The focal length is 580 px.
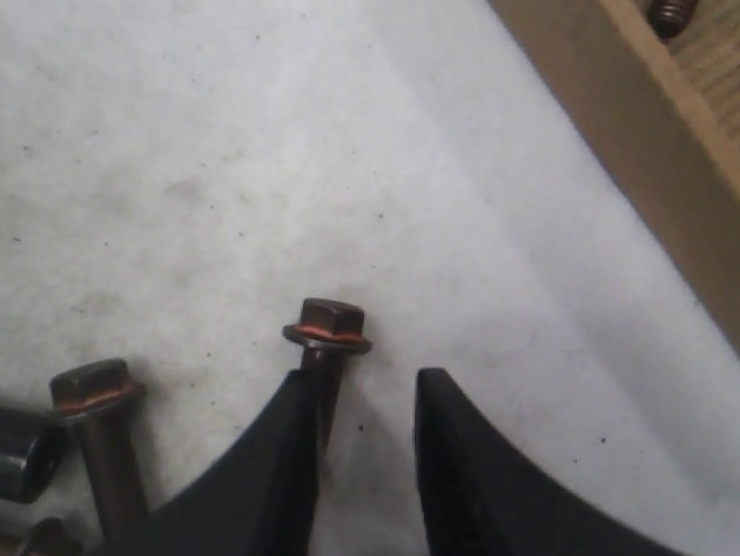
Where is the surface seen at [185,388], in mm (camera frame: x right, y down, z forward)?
(-43, 26, 137)

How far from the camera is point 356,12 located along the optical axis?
0.140m

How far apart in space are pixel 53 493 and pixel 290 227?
0.081 m

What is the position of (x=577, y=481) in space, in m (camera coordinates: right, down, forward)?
(0.050, 0.049, 0.143)

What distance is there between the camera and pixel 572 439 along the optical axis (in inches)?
5.64

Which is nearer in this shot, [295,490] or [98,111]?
[295,490]

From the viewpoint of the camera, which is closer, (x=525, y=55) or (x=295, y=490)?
(x=295, y=490)

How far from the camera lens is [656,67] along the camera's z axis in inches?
4.11

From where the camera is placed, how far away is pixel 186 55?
0.450 ft

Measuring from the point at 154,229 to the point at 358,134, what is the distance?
5.4 centimetres

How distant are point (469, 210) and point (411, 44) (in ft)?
0.143

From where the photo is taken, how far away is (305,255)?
0.139 m

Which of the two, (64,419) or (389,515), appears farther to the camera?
(389,515)

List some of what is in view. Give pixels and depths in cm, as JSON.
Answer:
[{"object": "box wall", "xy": [626, 149], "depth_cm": 12.8}]

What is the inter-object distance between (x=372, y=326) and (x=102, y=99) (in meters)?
0.084

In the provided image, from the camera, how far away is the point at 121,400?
0.404 ft

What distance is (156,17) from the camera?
0.137 meters

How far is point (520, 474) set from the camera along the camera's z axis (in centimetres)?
8.0
